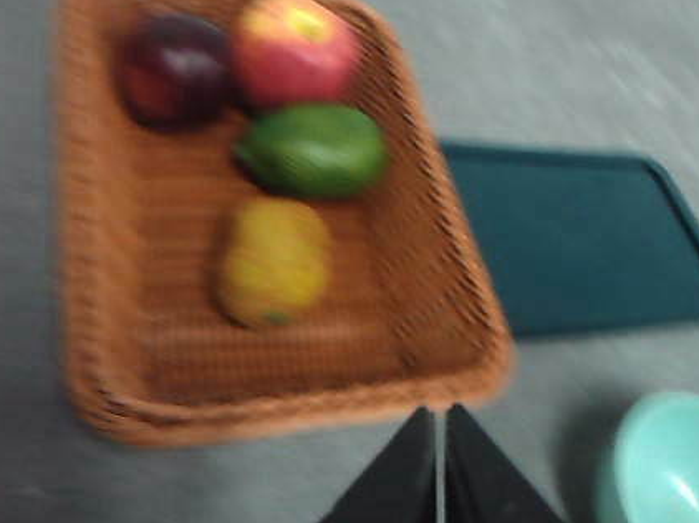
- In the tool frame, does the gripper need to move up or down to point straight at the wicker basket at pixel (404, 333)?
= down
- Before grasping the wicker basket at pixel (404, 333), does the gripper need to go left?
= yes
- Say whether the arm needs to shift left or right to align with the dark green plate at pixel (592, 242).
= right
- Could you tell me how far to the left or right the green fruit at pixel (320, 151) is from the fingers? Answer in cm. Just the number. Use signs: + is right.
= -6.7
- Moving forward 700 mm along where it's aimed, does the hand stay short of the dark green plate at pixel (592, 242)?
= no
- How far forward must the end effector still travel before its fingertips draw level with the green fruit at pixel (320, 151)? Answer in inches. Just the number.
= 11.6
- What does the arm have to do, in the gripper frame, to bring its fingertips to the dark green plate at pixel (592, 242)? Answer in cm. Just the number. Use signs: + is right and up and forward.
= 10.8, -11.6, 40.6
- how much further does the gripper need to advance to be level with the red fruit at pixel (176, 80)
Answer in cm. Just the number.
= 29.5
